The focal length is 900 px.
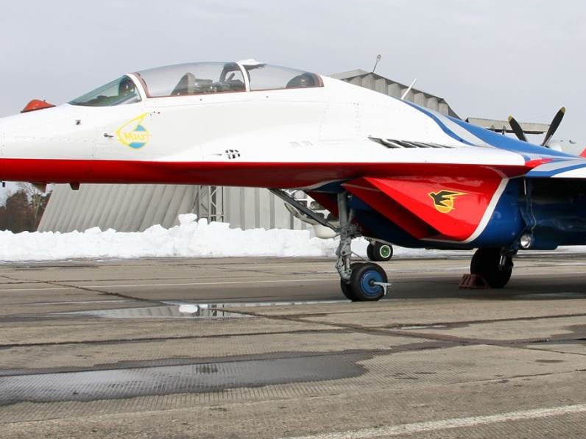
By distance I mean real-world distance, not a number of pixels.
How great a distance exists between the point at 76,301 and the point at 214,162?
2.76 meters

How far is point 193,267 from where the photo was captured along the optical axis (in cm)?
2090

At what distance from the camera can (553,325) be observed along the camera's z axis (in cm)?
850

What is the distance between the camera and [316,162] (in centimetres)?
1084

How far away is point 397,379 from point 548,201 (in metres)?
7.40

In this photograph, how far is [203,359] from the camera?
662 cm

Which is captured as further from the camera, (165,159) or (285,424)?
(165,159)

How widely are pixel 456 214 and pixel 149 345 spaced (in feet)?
17.2

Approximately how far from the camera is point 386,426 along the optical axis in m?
4.32

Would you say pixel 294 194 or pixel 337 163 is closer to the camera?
pixel 337 163

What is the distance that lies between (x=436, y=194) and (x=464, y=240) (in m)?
0.70

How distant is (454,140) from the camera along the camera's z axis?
12149 mm

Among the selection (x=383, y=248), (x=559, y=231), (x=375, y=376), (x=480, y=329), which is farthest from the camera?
(x=383, y=248)

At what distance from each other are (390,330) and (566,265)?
13.8 metres

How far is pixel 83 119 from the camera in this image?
10.2 m

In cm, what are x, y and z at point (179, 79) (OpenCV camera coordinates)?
(-133, -166, 1075)

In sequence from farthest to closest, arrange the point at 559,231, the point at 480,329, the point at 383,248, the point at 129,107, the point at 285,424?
the point at 383,248
the point at 559,231
the point at 129,107
the point at 480,329
the point at 285,424

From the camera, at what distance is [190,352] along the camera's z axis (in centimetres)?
699

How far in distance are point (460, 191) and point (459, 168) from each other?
0.99ft

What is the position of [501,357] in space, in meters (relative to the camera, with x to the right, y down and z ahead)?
(1.49, 0.99, 6.39)

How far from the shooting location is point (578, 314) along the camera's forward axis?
31.5ft

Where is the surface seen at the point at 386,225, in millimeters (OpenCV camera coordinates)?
(1246, 79, 12002)

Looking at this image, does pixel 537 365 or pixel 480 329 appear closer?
pixel 537 365
